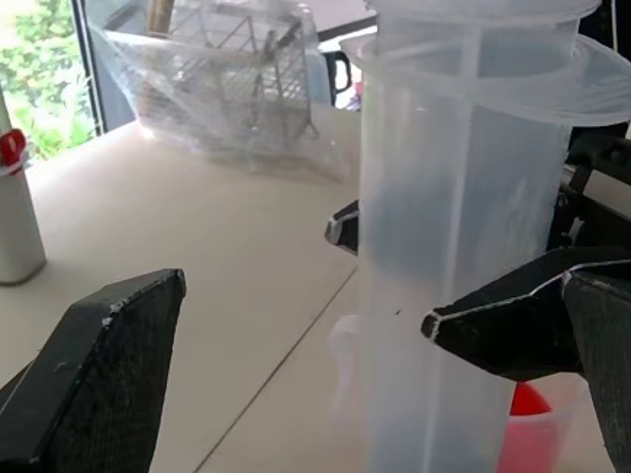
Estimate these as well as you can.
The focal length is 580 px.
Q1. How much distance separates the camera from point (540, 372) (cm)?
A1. Approximately 10.7 centimetres.

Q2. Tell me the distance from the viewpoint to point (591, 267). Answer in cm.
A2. Around 11.1 centimetres.

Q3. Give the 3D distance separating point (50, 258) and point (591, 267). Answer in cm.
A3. Straight line: 44.1 centimetres.

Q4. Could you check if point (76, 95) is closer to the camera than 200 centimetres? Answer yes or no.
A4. yes

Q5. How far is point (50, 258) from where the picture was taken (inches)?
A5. It's roughly 18.2 inches from the lens.

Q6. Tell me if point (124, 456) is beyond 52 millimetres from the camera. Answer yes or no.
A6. yes

